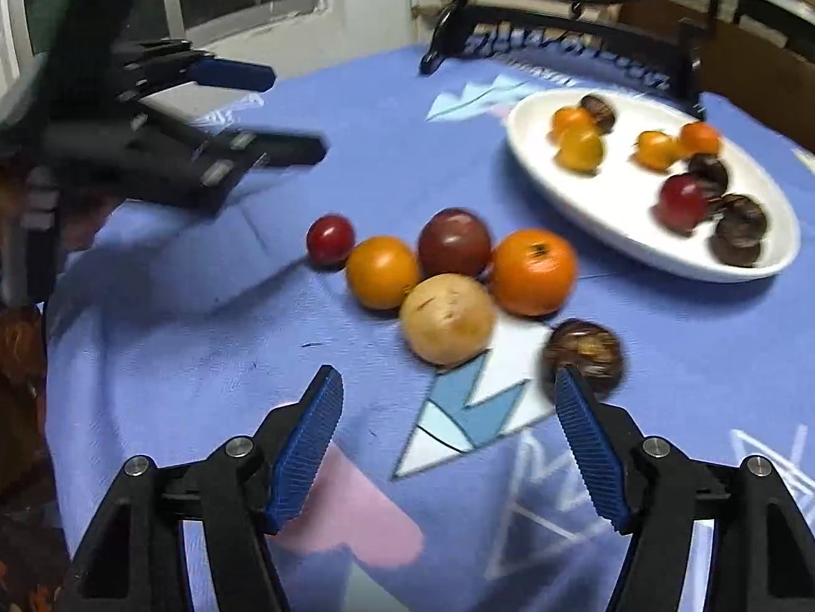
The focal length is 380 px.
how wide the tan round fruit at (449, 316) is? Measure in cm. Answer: 4.1 cm.
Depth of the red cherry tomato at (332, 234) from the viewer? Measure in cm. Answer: 20.3 cm.
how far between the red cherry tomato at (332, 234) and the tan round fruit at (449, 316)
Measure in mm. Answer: 88 mm.
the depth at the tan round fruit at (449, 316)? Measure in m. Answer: 0.158 m.
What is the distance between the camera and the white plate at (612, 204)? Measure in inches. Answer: 10.0 in.
